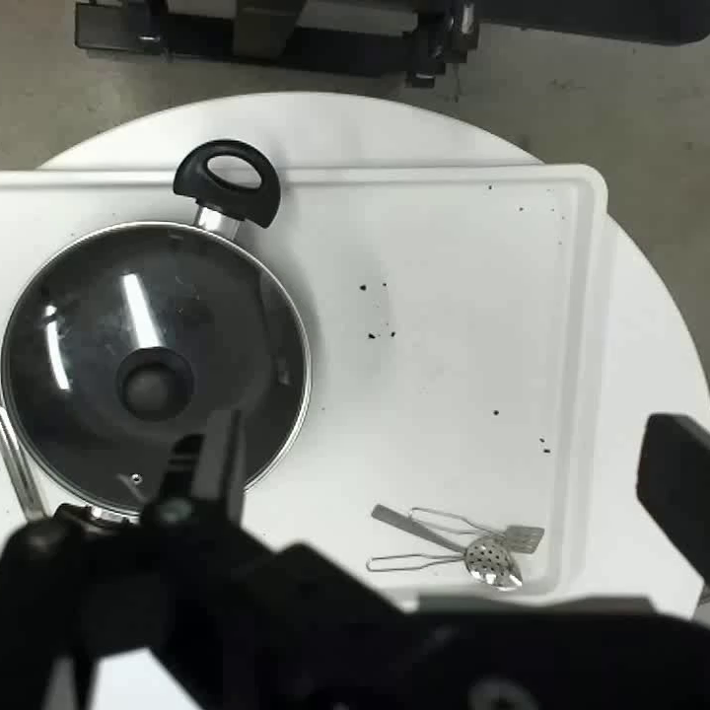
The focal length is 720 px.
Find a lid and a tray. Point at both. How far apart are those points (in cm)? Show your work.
Lid: pixel (155, 338), depth ≈ 62.8 cm
Tray: pixel (440, 262), depth ≈ 68.6 cm
Difference in the image plane ≈ 26.9 cm
Depth difference = 68.6 - 62.8 = 5.8 cm
Distance = √(difference in the image plane² + depth difference²) = √(26.9² + 5.8²) = 27.5 cm
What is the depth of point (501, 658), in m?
0.082
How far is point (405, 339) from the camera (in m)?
0.703
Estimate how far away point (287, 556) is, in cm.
9.8
